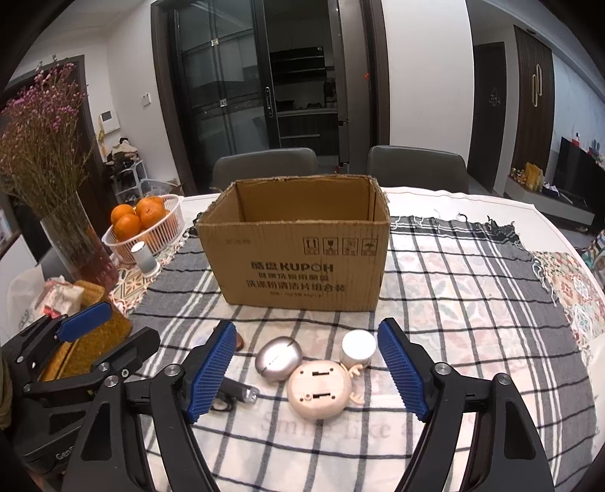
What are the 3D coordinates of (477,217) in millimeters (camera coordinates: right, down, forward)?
(464, -117, 502)

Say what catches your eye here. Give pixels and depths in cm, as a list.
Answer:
- white cylindrical jar (358,347): 24.6 cm

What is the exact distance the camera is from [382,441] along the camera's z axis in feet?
0.617

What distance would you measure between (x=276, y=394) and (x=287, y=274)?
0.151 metres

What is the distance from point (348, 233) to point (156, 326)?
0.347 meters

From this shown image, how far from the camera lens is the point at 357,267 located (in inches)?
10.54

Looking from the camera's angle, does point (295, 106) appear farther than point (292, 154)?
Yes

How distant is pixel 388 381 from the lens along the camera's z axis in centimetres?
24.4

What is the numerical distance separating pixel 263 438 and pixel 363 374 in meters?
0.142

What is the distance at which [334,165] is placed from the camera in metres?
2.892

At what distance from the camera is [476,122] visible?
2.229 meters

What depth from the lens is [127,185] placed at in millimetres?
1404

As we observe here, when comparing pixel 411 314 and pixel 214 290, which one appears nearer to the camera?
pixel 411 314

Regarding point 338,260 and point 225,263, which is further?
point 225,263

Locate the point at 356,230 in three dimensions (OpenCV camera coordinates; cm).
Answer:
(5.2, -3.1, 23.4)

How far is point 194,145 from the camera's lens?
1.523 meters

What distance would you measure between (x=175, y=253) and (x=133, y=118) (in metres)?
1.736

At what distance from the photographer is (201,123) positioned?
1.398 m
